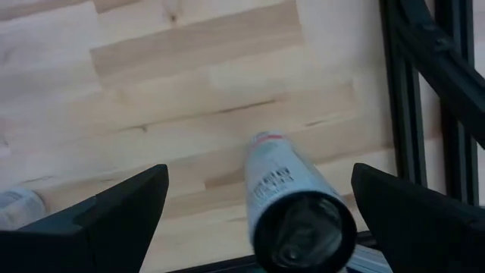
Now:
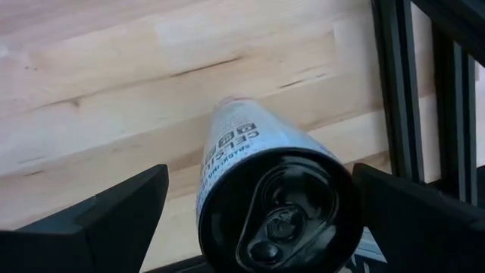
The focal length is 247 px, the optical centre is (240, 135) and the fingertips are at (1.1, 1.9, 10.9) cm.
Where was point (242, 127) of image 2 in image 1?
[280, 170]
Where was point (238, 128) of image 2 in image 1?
[277, 171]
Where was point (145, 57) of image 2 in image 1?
[200, 97]
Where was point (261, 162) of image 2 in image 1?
[293, 198]
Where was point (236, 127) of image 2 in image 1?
[275, 169]
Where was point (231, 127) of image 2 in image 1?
[270, 167]
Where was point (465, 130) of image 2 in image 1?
[468, 170]
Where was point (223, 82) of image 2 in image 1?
[260, 119]
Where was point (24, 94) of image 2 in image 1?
[108, 120]
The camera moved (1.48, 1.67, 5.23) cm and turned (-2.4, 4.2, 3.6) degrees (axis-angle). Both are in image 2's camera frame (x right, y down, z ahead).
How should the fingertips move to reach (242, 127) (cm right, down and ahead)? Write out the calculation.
In image 1: (280, 170)
Lens distortion: small
Corrected for the turn = (280, 170) rotated by (2.4, -4.2, -3.6) degrees = (263, 157)
Shift in y = 157 - 127 = 30 px
Pixels from centre = 157 - 135 = 22 px
Depth = (focal length * move down - pixels from centre * move ahead) / shift = (247 * 1.67 - 22 * 5.23) / 30 = (412.49 - 115.06) / 30 = 297.43 / 30 = 9.9 cm
Right of the camera = (x - centre x) * depth / focal length = (242 - 240) * 9.9 / 247 = 0.1 cm
Down from the camera = (y - centre y) * depth / focal length = (127 - 135) * 9.9 / 247 = -0.3 cm
Offset = (right, down, depth) - fingertips = (0.1, -0.3, 9.9) - (1.1, 1.9, 10.9) = (-1.0, -2.2, -1.0) cm
Between the fingers? no
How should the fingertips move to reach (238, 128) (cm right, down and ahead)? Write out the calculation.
In image 1: (277, 171)
Lens distortion: small
Corrected for the turn = (277, 171) rotated by (2.4, -4.2, -3.6) degrees = (260, 158)
Shift in y = 158 - 128 = 30 px
Pixels from centre = 158 - 135 = 23 px
Depth = (focal length * move down - pixels from centre * move ahead) / shift = (247 * 1.67 - 23 * 5.23) / 30 = (412.49 - 120.29) / 30 = 292.2 / 30 = 9.7 cm
Right of the camera = (x - centre x) * depth / focal length = (238 - 240) * 9.7 / 247 = -0.1 cm
Down from the camera = (y - centre y) * depth / focal length = (128 - 135) * 9.7 / 247 = -0.3 cm
Offset = (right, down, depth) - fingertips = (-0.1, -0.3, 9.7) - (1.1, 1.9, 10.9) = (-1.2, -2.2, -1.2) cm
Between the fingers? no
